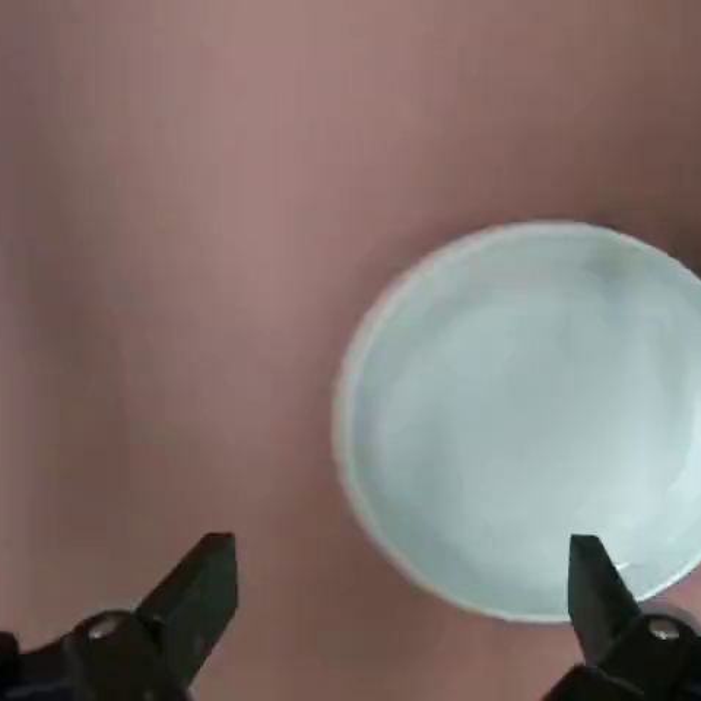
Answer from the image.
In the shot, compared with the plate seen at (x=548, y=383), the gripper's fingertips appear lower.
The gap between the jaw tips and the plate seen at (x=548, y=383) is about 16.1 cm.
